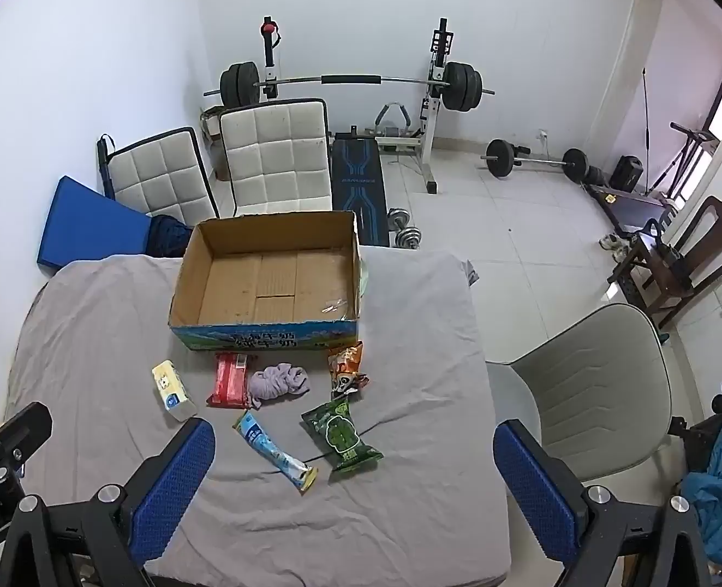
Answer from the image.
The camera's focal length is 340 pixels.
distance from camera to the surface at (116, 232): 905 mm
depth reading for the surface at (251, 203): 1283 mm
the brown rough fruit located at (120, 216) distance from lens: No brown rough fruit in this image
